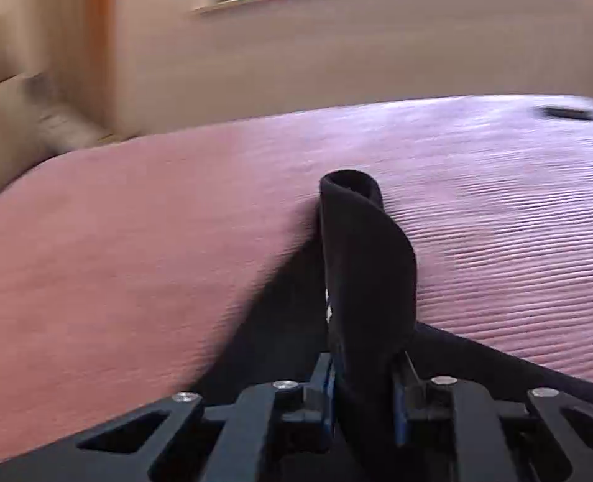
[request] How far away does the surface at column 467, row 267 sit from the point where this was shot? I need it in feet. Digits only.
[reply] 1.7
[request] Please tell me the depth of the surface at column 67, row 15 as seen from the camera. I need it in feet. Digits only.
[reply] 5.6
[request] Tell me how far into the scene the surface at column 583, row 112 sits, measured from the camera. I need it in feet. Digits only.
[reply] 3.1
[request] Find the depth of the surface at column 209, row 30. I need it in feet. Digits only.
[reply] 6.0
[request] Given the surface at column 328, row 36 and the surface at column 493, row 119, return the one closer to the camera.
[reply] surface at column 493, row 119
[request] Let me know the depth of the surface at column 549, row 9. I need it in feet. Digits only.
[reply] 5.1
